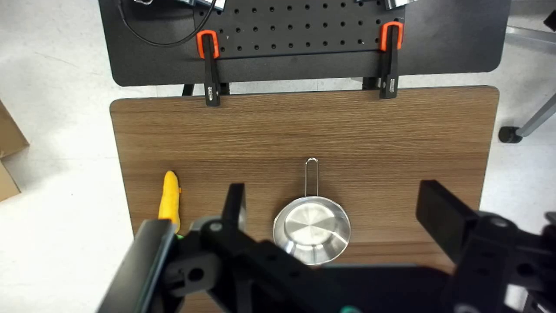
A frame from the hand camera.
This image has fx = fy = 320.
Query: is the black base table at pixel (299, 65) nearer to camera compared to the spot at (34, 267)
Return a boolean.
Result: true
Query: is the spot at (64, 64) nearer to camera compared to the carrot plushie at pixel (169, 200)
Return a boolean.
Result: false
Query: is the spot at (379, 195) nearer to camera compared to the spot at (516, 220)
Return a boolean.
Result: true
Query: is the spot at (65, 166) nearer to camera compared to the spot at (372, 155)
Return a boolean.
Result: false
Query: Estimate, in the real 3D scene, the distance from the spot at (64, 64) to the carrot plushie at pixel (169, 200). In centimeters, please.
Result: 96.6 centimetres
